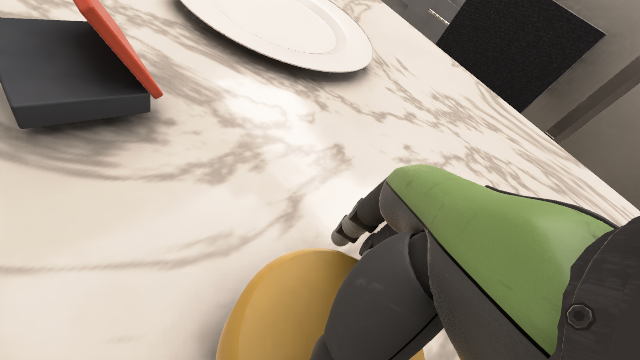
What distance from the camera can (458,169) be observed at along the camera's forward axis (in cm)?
40.4

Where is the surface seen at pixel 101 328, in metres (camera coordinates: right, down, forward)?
(-0.114, 0.078, 0.157)

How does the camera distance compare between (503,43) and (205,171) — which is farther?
(503,43)

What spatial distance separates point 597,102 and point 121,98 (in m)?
3.525

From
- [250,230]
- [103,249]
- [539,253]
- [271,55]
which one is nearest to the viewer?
[539,253]

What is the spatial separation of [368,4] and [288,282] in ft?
2.538

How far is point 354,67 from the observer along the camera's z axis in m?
0.438

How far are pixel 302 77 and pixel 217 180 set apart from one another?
214mm

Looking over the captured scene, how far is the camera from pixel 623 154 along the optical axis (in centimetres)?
142.2

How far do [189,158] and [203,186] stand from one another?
0.030 metres

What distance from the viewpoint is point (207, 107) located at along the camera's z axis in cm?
29.2

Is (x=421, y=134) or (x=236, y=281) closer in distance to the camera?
(x=236, y=281)

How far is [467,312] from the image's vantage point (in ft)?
0.202

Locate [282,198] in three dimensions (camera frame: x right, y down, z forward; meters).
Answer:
(-0.032, 0.016, 0.258)

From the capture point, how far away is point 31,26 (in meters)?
0.229

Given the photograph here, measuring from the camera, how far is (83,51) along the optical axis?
23.4cm

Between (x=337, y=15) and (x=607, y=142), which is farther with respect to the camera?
(x=607, y=142)

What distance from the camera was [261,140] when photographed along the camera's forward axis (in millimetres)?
292

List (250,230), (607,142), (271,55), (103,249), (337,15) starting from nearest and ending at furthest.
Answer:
(103,249) → (250,230) → (271,55) → (337,15) → (607,142)

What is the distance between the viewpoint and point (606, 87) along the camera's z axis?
2.528 m

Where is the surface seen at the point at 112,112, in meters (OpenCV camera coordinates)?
(-0.156, -0.051, 0.226)

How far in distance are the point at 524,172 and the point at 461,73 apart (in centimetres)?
30.5

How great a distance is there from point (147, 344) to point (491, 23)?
148.5cm
